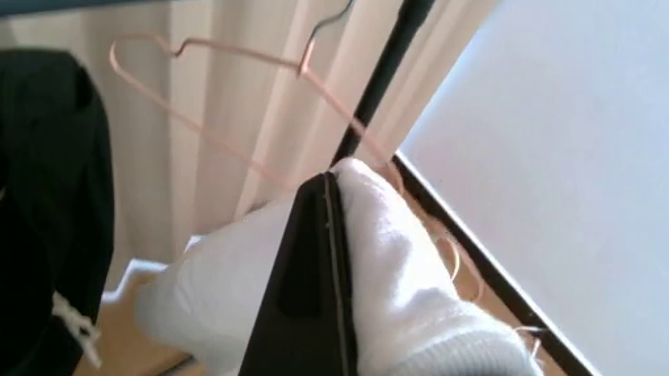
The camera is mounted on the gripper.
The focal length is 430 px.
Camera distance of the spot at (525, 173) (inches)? Close to 56.6 inches.
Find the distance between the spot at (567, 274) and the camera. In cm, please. Roughly 144.3 centimetres.
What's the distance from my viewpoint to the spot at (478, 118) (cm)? About 149.6 centimetres.
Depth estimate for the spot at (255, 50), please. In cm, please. Looks like 88.9 centimetres.
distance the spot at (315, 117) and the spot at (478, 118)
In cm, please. 60.0 centimetres
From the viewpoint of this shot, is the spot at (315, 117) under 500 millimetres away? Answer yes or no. no
